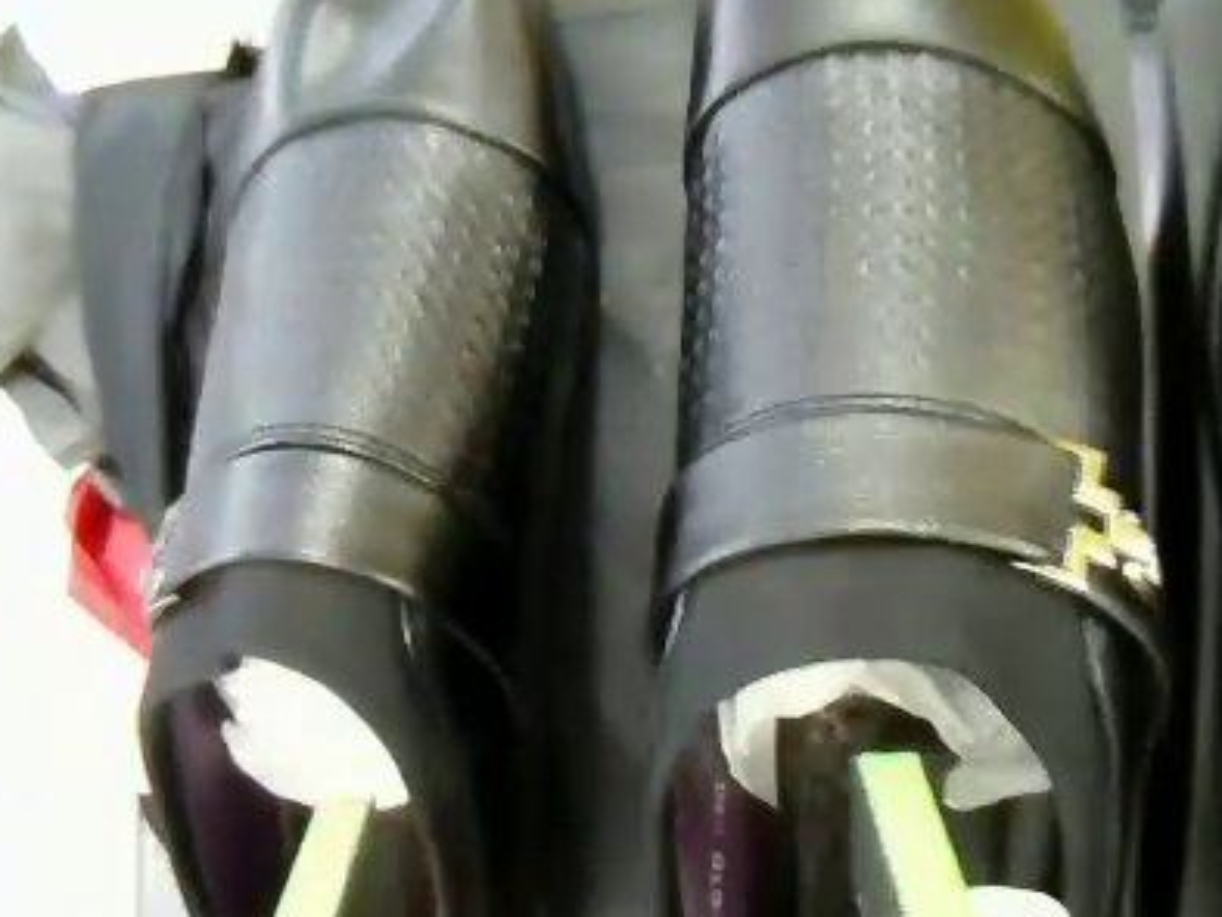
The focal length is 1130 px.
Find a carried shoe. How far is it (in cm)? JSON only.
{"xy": [334, 585], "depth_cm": 17.8}
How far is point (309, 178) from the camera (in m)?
0.216
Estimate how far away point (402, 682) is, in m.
0.178
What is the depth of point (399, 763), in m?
0.177
